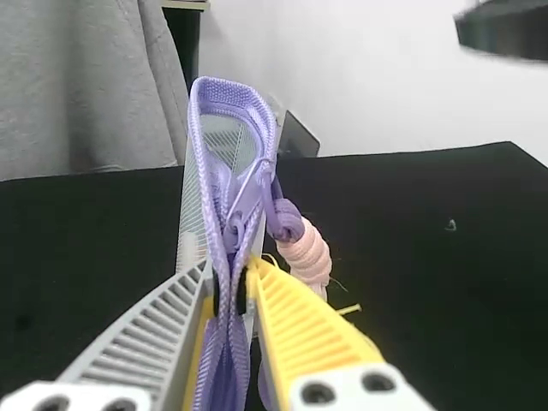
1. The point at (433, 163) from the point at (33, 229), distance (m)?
0.535 m
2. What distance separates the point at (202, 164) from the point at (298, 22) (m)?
1.220 m
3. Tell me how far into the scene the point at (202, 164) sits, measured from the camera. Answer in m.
0.144 m
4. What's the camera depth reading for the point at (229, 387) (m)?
0.137 m
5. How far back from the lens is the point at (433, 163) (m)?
0.596 m
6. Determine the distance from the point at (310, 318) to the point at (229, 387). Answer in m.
0.057 m
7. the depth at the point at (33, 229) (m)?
0.384 m
